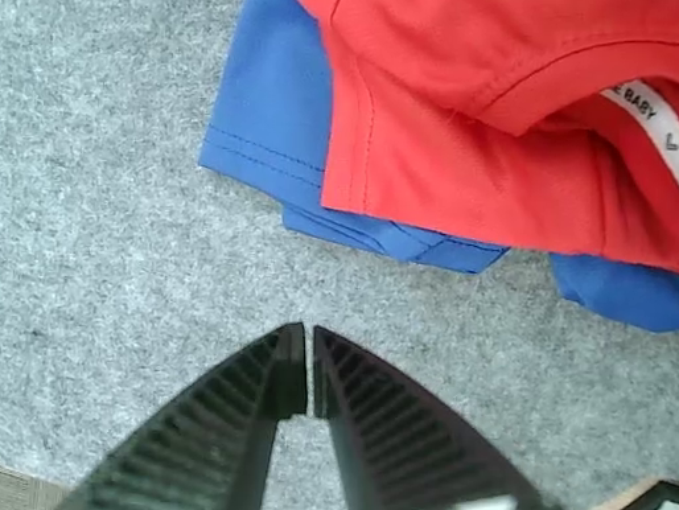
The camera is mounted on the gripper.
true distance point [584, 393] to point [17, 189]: 25 cm
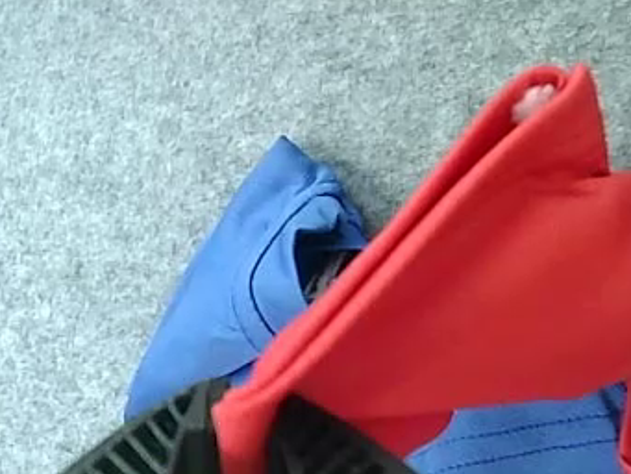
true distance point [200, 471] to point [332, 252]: 17 cm
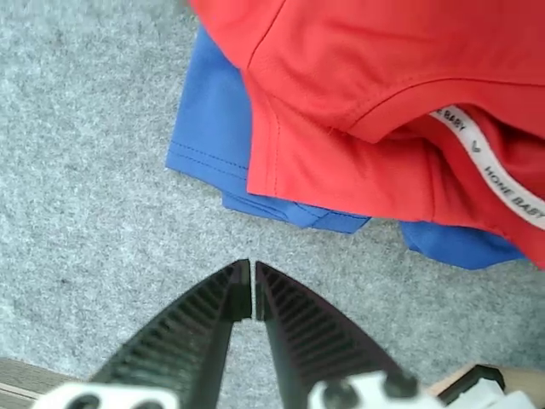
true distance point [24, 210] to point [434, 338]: 28 cm
